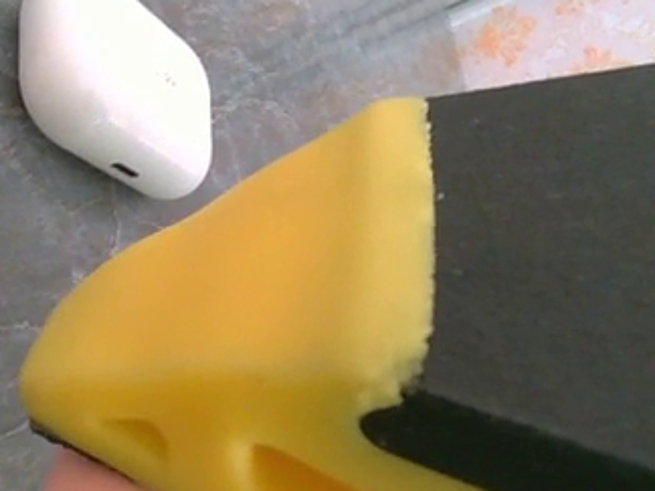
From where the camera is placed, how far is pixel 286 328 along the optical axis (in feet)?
0.17

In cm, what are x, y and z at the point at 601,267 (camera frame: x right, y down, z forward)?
(1.6, 0.2, 5.0)

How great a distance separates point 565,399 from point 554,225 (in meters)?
0.01

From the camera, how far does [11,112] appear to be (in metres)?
0.17

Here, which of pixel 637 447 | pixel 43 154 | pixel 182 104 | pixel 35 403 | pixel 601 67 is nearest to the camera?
pixel 637 447

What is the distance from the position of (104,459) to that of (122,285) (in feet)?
0.05

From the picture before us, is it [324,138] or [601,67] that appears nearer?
[324,138]

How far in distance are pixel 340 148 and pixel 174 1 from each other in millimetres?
213

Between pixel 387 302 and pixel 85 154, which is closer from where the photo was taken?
pixel 387 302

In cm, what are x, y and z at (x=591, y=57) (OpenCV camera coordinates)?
(21.8, -15.5, 72.9)

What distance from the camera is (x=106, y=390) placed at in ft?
0.19

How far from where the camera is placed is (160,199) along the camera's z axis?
20.6cm

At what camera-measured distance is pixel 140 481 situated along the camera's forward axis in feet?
0.20

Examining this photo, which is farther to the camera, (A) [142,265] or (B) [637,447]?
(A) [142,265]

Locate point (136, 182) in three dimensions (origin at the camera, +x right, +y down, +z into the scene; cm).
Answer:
(-4.7, -1.5, 19.5)

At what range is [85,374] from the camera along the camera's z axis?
0.199 feet

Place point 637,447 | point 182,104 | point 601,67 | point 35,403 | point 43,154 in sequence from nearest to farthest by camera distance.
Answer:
point 637,447 < point 35,403 < point 43,154 < point 182,104 < point 601,67

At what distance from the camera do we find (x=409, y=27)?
565 millimetres

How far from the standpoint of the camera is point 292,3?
1.186ft

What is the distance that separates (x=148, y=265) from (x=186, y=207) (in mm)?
166

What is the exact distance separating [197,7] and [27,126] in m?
0.11

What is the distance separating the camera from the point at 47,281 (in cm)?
16.6
